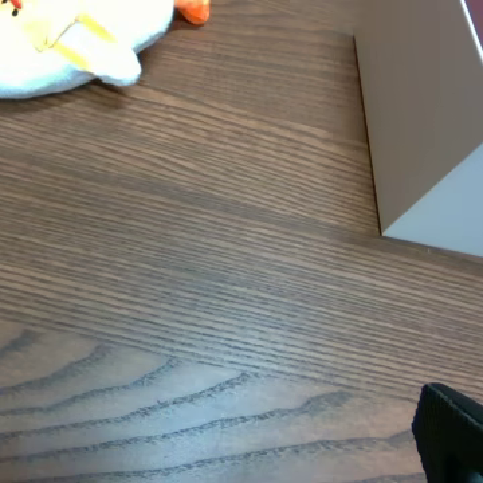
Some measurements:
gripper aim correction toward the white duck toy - 90 mm left and 65 mm up.
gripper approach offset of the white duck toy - 163 mm.
